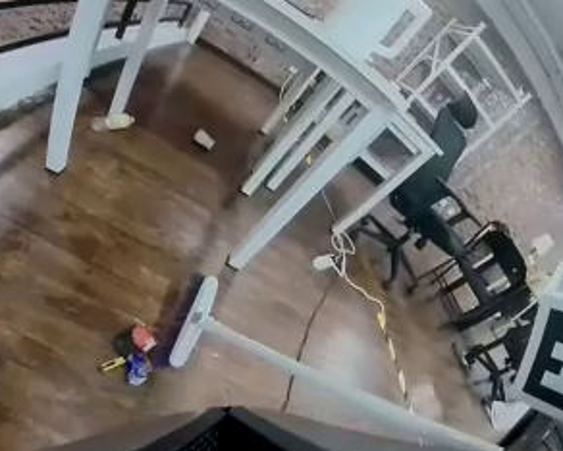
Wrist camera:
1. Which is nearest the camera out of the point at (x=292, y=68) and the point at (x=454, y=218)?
The point at (x=454, y=218)
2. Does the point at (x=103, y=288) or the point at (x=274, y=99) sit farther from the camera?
The point at (x=274, y=99)
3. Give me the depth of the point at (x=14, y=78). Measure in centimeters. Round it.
82 cm
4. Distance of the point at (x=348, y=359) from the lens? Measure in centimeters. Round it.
116 cm
